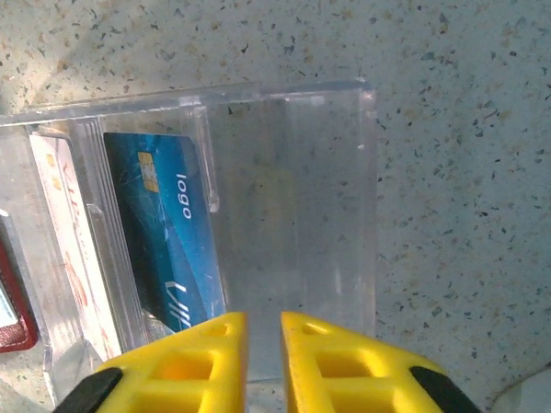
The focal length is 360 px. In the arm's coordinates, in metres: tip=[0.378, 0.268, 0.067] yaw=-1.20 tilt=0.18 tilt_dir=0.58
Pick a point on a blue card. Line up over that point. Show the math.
Blue card: pixel (169, 238)
Spot straight below the gripper: (267, 246)
Offset right in the image ≈ -0.025 m
Offset up in the image ≈ 0.021 m
Image right, in the arm's axes = (cos(yaw), sin(yaw)) = (cos(-1.20), sin(-1.20)) = (0.362, -0.932)
Image up, in the arm's axes = (-sin(yaw), cos(yaw)) = (0.932, 0.362)
Move = offset right × image right + offset up × image up = -0.025 × (0.362, -0.932) + 0.021 × (0.932, 0.362) = (0.011, 0.031) m
Goal = tip + move = (0.378, 0.268) + (0.011, 0.031) = (0.389, 0.299) m
Distance to move = √(0.011² + 0.031²) = 0.033 m
Lined up before the move (within 0.02 m)? 0.033 ≥ 0.02, so no
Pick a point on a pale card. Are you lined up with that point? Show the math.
Pale card: pixel (68, 230)
Spot straight below the gripper: (267, 246)
Offset right in the image ≈ -0.062 m
Offset up in the image ≈ 0.018 m
Image right, in the arm's axes = (cos(yaw), sin(yaw)) = (cos(-1.20), sin(-1.20)) = (0.362, -0.932)
Image up, in the arm's axes = (-sin(yaw), cos(yaw)) = (0.932, 0.362)
Move = offset right × image right + offset up × image up = -0.062 × (0.362, -0.932) + 0.018 × (0.932, 0.362) = (-0.006, 0.064) m
Goal = tip + move = (0.378, 0.268) + (-0.006, 0.064) = (0.372, 0.332) m
Distance to move = √((-0.006)² + 0.064²) = 0.064 m
Lined up (within 0.02 m)? 0.064 ≥ 0.02, so no
